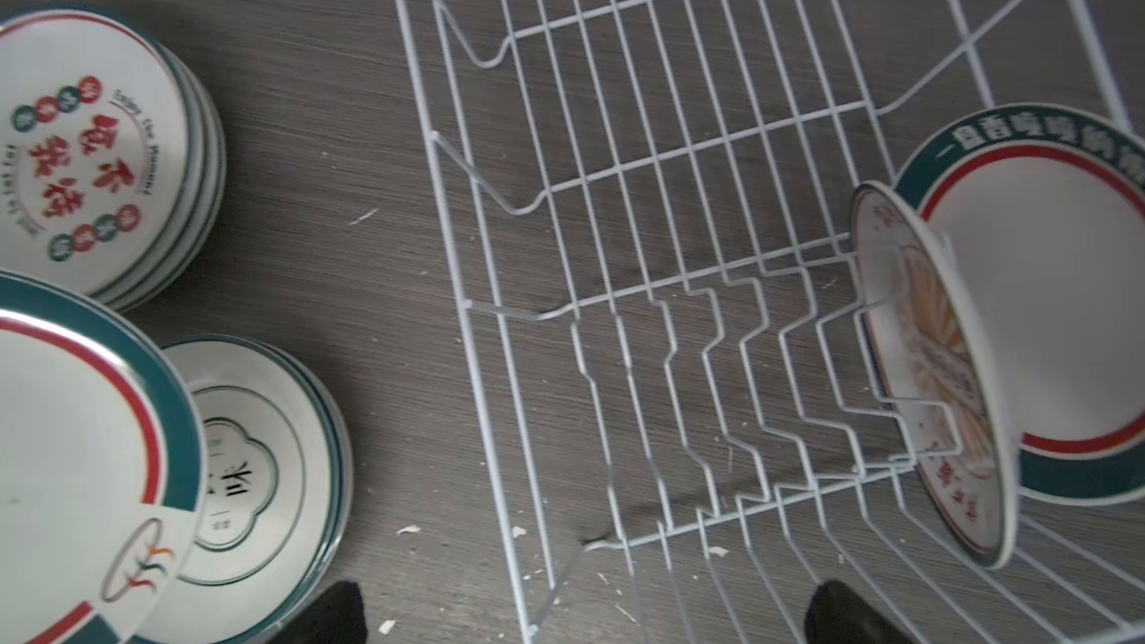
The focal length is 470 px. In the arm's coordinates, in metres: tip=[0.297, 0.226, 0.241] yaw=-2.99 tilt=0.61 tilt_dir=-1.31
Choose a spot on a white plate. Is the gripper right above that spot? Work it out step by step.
White plate: pixel (266, 417)
Spot straight below the gripper: (621, 467)
Gap right in the picture ≈ -0.229 m
Gap up in the picture ≈ 0.030 m
Picture right, in the arm's axes = (cos(yaw), sin(yaw)) = (cos(-2.99), sin(-2.99)) = (-0.989, -0.151)
Picture up, in the arm's axes = (-sin(yaw), cos(yaw)) = (0.151, -0.989)
Move = gap right · picture right + gap up · picture up = -0.229 · (-0.989, -0.151) + 0.030 · (0.151, -0.989) = (0.231, 0.005) m
New position = tip + move = (0.297, 0.226) + (0.231, 0.005) = (0.528, 0.231) m
Distance to move = √(0.231² + 0.005²) = 0.231 m
Lined up (within 0.02 m)? 0.231 ≥ 0.02, so no
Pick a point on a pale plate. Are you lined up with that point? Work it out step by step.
Pale plate: pixel (76, 426)
Spot straight below the gripper: (621, 467)
Gap right in the picture ≈ -0.253 m
Gap up in the picture ≈ 0.027 m
Picture right, in the arm's axes = (cos(yaw), sin(yaw)) = (cos(-2.99), sin(-2.99)) = (-0.989, -0.151)
Picture up, in the arm's axes = (-sin(yaw), cos(yaw)) = (0.151, -0.989)
Move = gap right · picture right + gap up · picture up = -0.253 · (-0.989, -0.151) + 0.027 · (0.151, -0.989) = (0.254, 0.011) m
New position = tip + move = (0.297, 0.226) + (0.254, 0.011) = (0.551, 0.237) m
Distance to move = √(0.254² + 0.011²) = 0.254 m
Lined up (within 0.02 m)? 0.254 ≥ 0.02, so no
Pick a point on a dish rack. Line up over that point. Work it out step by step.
Dish rack: pixel (668, 83)
Spot straight below the gripper: (621, 467)
Gap right in the picture ≈ 0.034 m
Gap up in the picture ≈ 0.259 m
Picture right, in the arm's axes = (cos(yaw), sin(yaw)) = (cos(-2.99), sin(-2.99)) = (-0.989, -0.151)
Picture up, in the arm's axes = (-sin(yaw), cos(yaw)) = (0.151, -0.989)
Move = gap right · picture right + gap up · picture up = 0.034 · (-0.989, -0.151) + 0.259 · (0.151, -0.989) = (0.005, -0.261) m
New position = tip + move = (0.297, 0.226) + (0.005, -0.261) = (0.302, -0.035) m
Distance to move = √(0.005² + (-0.261)²) = 0.261 m
Already lined up (within 0.02 m)? 0.261 ≥ 0.02, so no
